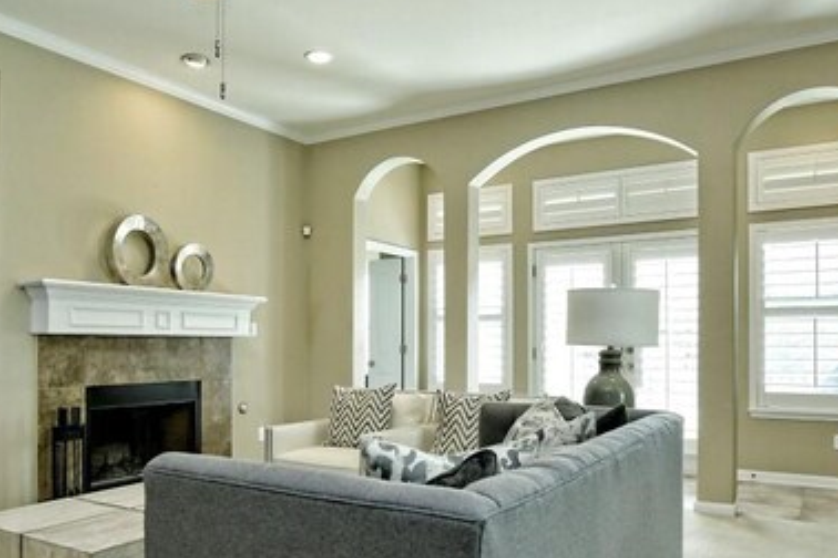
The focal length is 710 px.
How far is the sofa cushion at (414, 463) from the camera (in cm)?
166.4
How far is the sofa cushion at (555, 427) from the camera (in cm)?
230.7
